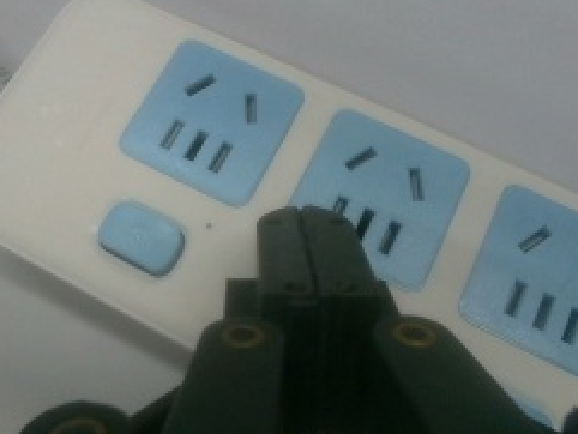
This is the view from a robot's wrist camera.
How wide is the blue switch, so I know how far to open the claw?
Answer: 12 mm
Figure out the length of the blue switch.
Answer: 18 mm
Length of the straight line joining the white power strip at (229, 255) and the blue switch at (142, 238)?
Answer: 19 mm
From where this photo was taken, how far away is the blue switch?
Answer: 113 mm
